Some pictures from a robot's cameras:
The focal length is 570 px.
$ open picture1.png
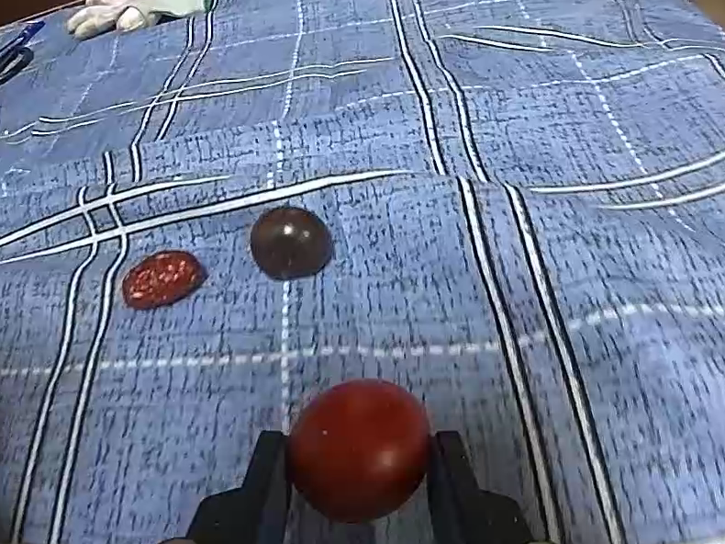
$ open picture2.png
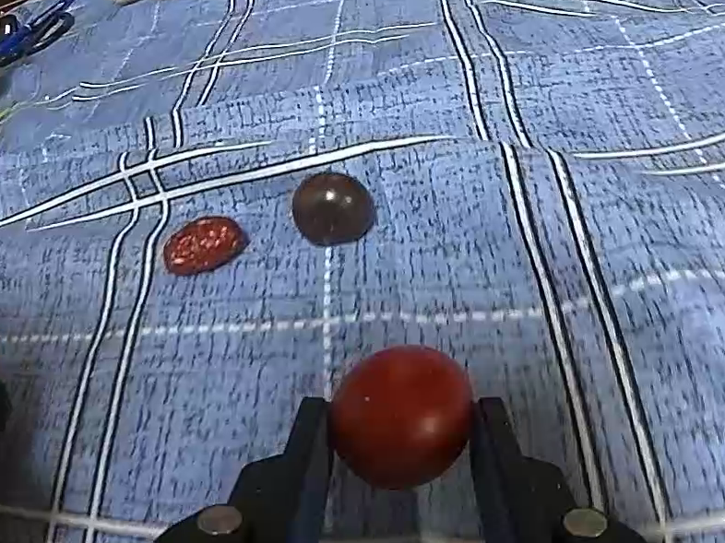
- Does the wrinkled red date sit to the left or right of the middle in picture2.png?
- Left.
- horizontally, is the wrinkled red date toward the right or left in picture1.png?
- Left.
